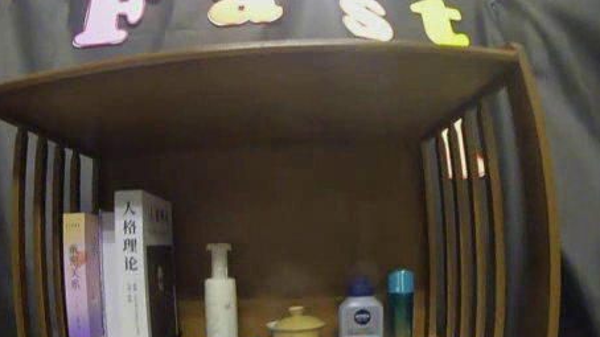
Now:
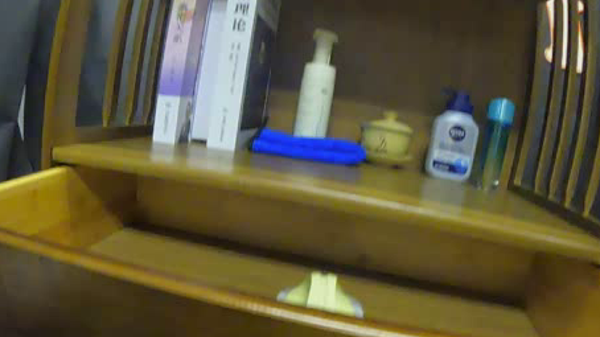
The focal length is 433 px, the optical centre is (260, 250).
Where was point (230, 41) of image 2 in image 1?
[126, 282]
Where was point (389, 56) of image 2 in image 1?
[283, 242]
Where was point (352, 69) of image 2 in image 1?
[250, 263]
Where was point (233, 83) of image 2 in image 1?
[138, 325]
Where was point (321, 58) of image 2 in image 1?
[219, 272]
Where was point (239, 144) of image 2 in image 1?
out of view
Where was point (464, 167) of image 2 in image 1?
out of view
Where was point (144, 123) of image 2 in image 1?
out of view
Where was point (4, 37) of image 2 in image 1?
out of view
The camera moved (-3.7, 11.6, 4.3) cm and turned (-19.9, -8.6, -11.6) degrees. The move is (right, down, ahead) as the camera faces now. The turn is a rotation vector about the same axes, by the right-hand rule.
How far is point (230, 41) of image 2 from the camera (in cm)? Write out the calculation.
Same point in image 1: (126, 282)
Lens distortion: too large to triangulate
Depth ≈ 43.9 cm
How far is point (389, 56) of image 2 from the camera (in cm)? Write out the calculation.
Same point in image 1: (283, 242)
Lens distortion: too large to triangulate
Depth ≈ 57.5 cm
